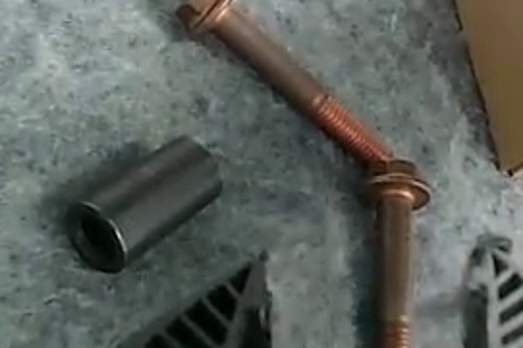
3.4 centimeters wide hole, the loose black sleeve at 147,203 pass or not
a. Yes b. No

a. Yes

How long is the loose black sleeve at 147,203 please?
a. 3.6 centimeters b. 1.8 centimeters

a. 3.6 centimeters

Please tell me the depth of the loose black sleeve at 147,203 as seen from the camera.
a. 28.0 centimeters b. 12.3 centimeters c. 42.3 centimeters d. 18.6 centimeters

d. 18.6 centimeters

